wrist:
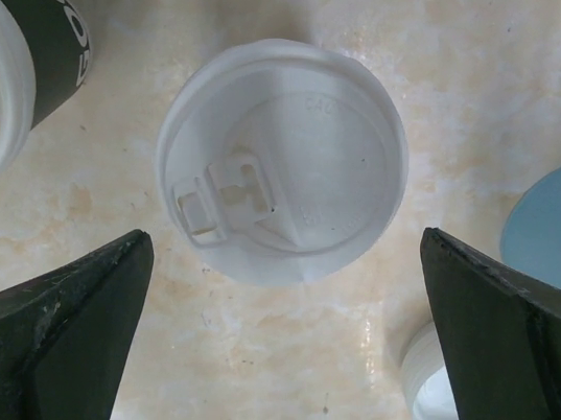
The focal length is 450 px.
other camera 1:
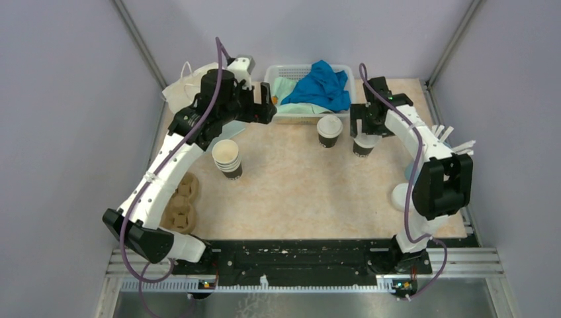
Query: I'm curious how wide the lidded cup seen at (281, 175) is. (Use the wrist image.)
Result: 8.3 cm
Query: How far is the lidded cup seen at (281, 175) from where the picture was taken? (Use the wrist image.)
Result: 15.0 cm
